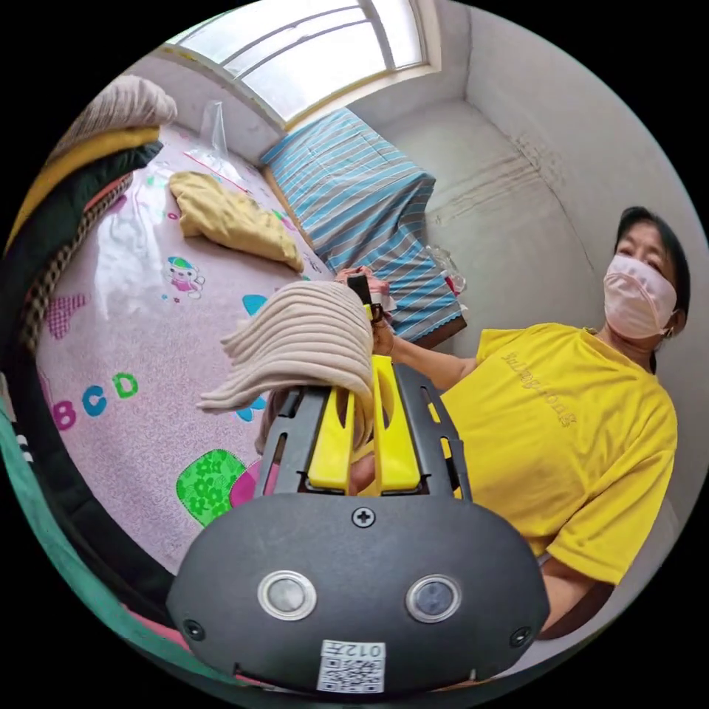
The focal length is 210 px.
Q1. distance the point at (190,314) and the point at (306,202)
I need it in m. Digits only.
A1. 1.64

Q2. Give me the depth of the point at (410,303). I need it in m. Digits only.
A2. 1.67

Q3. Estimate how far from the lens the point at (508,228) is. I need it in m. Digits only.
A3. 1.77

Q4. The point at (473,234) closer than the point at (306,202)?
A4. Nope.

Q5. Give the depth of the point at (422,336) relative to the camera. I need it in m. Digits only.
A5. 1.72

Q6. Report the depth value at the point at (529,317). I need it in m. Digits only.
A6. 1.98

Q7. I want to know how far the point at (190,314) is from the camera. I need it in m. Digits only.
A7. 0.43

